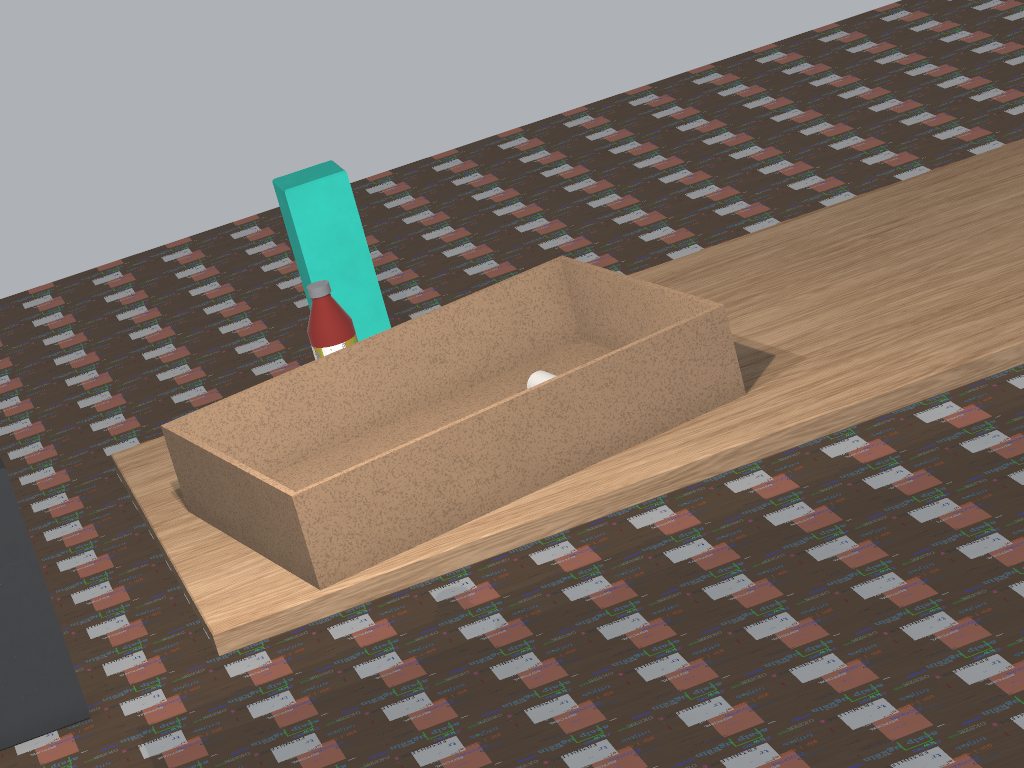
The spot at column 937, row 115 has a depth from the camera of 730 centimetres.
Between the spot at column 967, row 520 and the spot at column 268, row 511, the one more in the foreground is the spot at column 268, row 511.
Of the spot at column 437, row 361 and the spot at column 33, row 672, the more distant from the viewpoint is the spot at column 33, row 672.
